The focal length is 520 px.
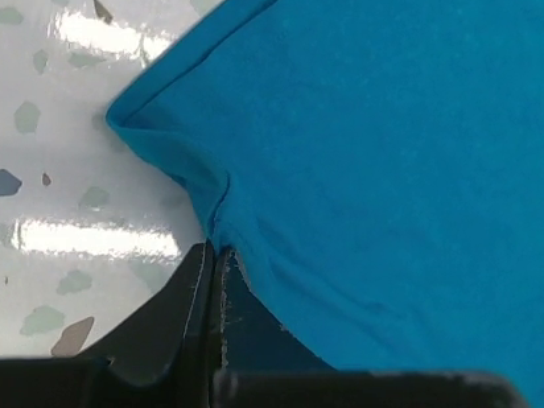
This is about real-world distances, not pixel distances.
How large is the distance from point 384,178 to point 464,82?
0.069 m

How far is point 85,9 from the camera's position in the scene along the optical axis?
182mm

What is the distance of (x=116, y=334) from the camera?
0.084 metres

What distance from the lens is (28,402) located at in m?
0.032

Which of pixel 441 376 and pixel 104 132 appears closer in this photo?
pixel 441 376

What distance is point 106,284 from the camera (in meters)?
0.224

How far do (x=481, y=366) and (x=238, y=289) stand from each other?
326 millimetres

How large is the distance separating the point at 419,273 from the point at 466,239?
3.9 centimetres

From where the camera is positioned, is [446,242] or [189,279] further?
[446,242]

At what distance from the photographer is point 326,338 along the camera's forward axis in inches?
11.72

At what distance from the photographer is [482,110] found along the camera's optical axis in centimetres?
29.5

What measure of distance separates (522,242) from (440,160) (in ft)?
0.351

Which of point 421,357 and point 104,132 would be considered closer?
point 104,132

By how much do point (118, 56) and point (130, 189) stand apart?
0.181ft

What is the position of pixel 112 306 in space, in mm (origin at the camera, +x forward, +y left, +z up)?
(229, 71, -46)

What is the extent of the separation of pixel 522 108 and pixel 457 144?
0.052m

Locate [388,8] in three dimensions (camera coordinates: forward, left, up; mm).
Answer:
(243, -56, 94)

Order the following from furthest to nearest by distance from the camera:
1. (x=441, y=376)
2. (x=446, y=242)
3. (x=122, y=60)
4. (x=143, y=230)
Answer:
1. (x=446, y=242)
2. (x=143, y=230)
3. (x=122, y=60)
4. (x=441, y=376)

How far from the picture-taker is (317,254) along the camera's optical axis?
0.273m

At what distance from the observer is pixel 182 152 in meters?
0.202

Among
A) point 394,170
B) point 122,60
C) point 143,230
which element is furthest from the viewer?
point 394,170

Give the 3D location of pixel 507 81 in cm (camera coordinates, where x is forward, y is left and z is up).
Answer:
(29.6, -13.5, 7.1)

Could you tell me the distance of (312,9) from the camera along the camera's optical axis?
224mm
